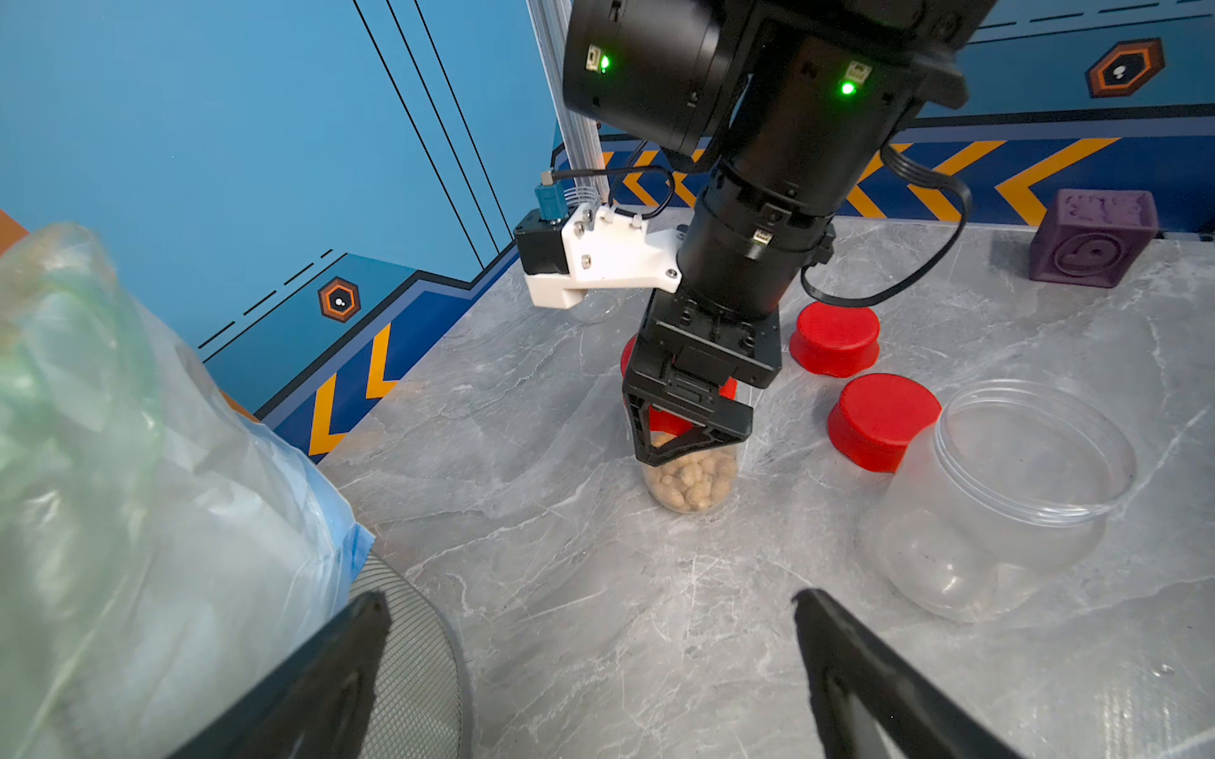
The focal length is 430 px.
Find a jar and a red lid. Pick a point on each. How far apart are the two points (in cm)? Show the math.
Jar: pixel (1010, 481), depth ≈ 18.0 cm
Red lid: pixel (888, 407), depth ≈ 31.5 cm
Difference in the image plane ≈ 4.6 cm
Depth difference = 31.5 - 18.0 = 13.5 cm
Distance = sqrt(difference in the image plane^2 + depth difference^2) = sqrt(4.6^2 + 13.5^2) = 14.3 cm
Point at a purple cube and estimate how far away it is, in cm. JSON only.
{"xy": [1098, 228], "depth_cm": 34.6}
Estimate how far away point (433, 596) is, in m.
0.338
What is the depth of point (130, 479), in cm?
10.2
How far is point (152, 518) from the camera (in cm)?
10.8
